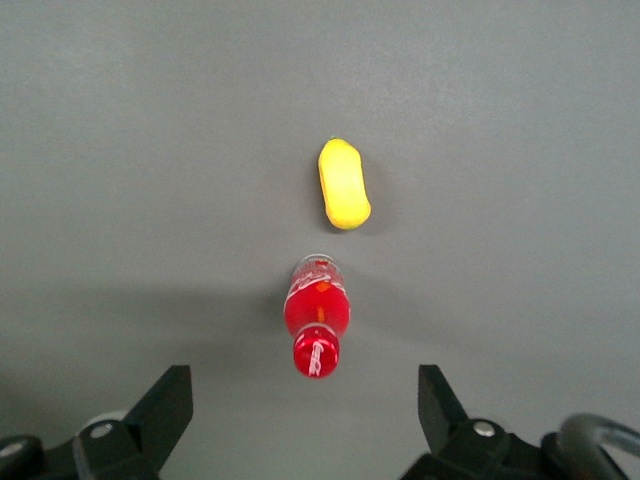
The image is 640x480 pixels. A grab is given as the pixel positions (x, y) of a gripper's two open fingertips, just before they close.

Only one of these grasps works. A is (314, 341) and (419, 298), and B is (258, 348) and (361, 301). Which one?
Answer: B

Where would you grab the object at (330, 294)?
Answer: [[262, 327], [367, 315]]

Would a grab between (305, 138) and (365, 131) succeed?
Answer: No

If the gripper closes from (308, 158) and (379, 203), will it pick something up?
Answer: Yes

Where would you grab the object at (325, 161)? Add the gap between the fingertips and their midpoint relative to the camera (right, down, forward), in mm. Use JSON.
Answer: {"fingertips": [[312, 188], [371, 180]], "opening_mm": 58, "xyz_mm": [17, -54, 373]}

